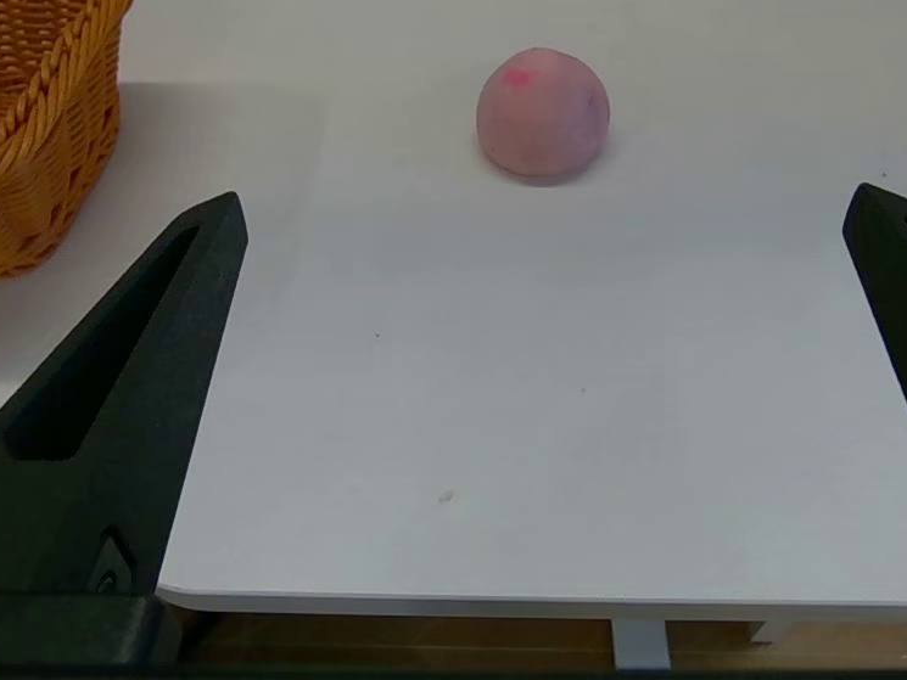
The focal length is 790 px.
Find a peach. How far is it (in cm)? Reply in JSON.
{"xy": [543, 110], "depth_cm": 34.7}
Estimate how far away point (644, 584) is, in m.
0.235
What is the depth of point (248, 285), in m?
0.322
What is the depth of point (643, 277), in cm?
32.0
